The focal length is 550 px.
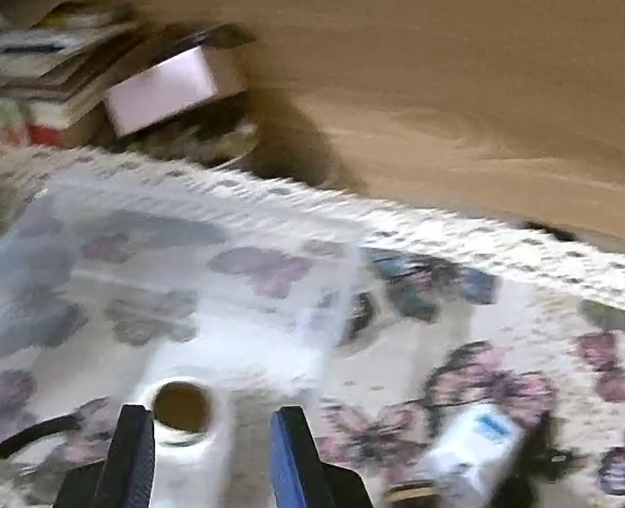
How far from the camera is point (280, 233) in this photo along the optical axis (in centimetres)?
34.0

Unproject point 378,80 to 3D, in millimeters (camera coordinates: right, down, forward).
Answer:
(50, -122, 373)

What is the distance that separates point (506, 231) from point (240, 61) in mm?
219

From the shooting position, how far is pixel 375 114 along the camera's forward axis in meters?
0.390

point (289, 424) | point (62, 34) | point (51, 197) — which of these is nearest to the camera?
point (289, 424)

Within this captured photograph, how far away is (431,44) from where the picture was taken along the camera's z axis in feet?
1.144

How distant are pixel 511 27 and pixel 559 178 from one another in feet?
0.393

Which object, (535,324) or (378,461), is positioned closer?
(378,461)

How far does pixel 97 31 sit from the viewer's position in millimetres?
308

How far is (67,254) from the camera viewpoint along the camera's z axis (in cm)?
30.6

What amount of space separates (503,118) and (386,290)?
0.159 m

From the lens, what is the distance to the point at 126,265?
1.030ft

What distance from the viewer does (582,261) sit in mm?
329

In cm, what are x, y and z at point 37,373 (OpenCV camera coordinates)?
(-14.2, 6.2, 25.5)

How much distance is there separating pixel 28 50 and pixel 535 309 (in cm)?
34.7

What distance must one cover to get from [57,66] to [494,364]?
30.6 cm

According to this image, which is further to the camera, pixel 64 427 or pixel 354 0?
pixel 354 0

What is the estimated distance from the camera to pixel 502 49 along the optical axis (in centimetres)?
33.7

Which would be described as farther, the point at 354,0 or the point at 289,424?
the point at 354,0

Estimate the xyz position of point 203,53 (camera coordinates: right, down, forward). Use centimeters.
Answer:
(-6.4, -12.6, 32.2)

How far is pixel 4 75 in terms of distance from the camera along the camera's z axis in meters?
0.283

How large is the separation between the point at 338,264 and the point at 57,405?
0.177 metres

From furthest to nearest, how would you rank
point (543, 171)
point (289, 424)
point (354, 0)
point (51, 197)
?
point (543, 171) > point (354, 0) > point (51, 197) > point (289, 424)
